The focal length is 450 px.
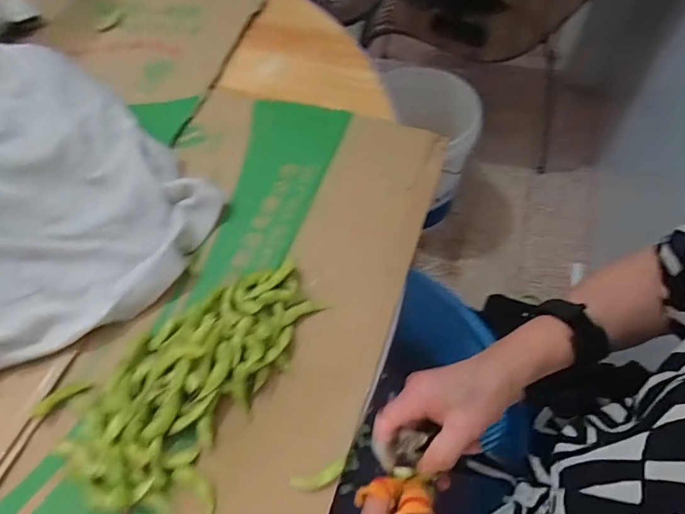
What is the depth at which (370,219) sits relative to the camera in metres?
0.462

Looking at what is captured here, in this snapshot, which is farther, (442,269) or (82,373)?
(442,269)

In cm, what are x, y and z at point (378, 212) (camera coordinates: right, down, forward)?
(3.8, -4.6, 46.6)

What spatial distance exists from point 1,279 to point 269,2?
54.0 cm

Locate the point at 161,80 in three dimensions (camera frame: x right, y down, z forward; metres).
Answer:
(-0.255, -0.248, 0.632)

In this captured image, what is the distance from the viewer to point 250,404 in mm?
357

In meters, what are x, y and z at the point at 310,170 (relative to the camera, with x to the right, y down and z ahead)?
(-0.034, -0.094, 0.485)

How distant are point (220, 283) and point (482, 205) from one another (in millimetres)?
1131

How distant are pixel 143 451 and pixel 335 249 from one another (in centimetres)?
23.3

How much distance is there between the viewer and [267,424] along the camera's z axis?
346 millimetres

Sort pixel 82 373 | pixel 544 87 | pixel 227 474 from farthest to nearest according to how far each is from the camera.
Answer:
1. pixel 544 87
2. pixel 82 373
3. pixel 227 474

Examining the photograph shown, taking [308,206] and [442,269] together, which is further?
[442,269]

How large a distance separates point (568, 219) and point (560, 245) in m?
0.098

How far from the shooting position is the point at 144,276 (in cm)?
40.3

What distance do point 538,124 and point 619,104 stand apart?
313mm

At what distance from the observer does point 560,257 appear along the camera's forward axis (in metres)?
1.282

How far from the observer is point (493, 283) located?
1.252 m

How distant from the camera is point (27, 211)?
0.445 metres

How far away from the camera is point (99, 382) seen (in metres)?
0.375

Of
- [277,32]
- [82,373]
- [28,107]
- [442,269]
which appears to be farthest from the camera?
[442,269]

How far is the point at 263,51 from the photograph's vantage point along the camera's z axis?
0.629 metres

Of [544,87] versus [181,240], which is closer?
[181,240]

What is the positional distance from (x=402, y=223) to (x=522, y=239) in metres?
0.990
